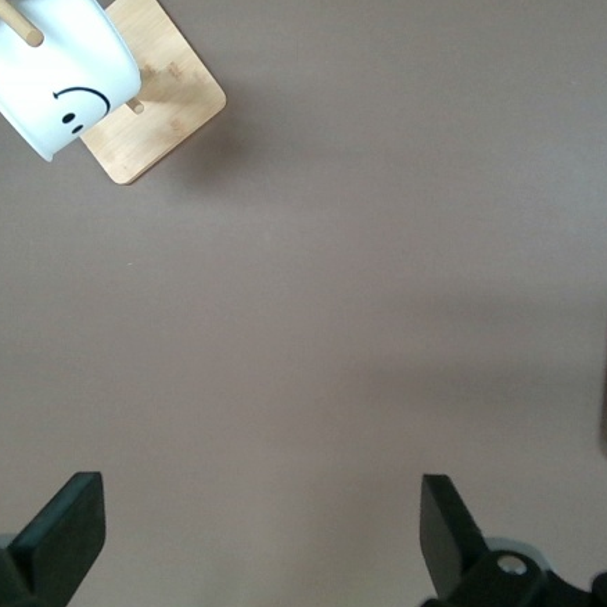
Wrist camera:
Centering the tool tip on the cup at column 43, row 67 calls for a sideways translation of 5.6in left.
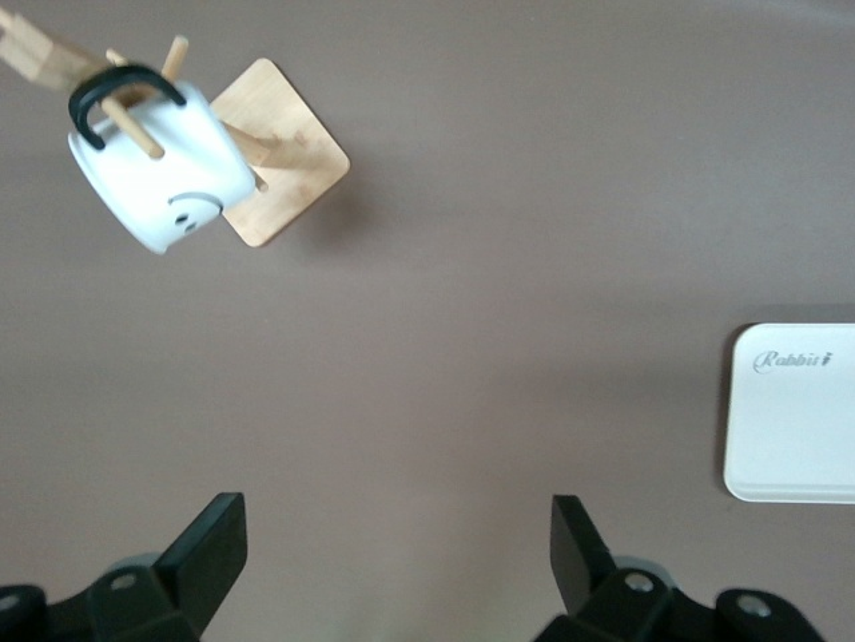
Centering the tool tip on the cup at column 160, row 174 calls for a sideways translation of 6.5in left.
